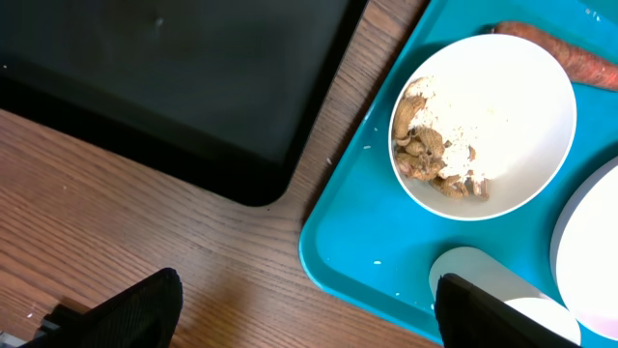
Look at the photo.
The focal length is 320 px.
Q: The gripper stays where it is. In which sideways direction in the picture should the tray at (374,240) be moved to line up with it?
(a) right
(b) left
A: b
Q: The tray at (374,240) stays put; if you carried the bowl at (505,72) there, would you move it right or left across the image?
(a) left
(b) right
A: a
Q: The tray at (374,240) remains still. In the picture, must the bowl at (505,72) travel down or up to get to it?
(a) down
(b) up
A: a
